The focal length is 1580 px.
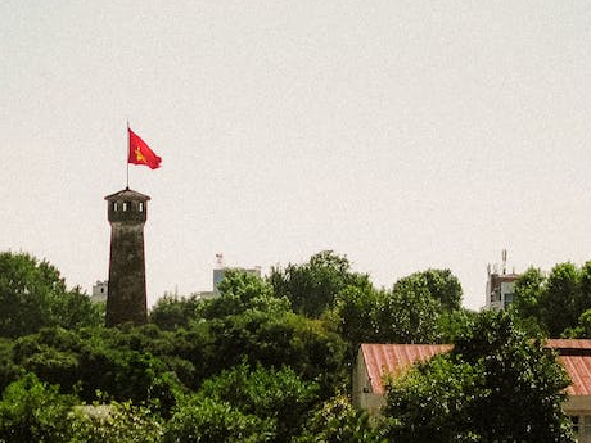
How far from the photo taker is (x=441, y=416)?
215 feet

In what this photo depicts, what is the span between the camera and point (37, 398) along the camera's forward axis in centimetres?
6679

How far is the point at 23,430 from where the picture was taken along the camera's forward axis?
66.1 m

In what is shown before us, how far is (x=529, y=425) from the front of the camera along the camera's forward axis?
218 feet

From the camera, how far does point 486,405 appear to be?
66.3 metres

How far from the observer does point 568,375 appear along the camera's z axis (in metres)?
69.1
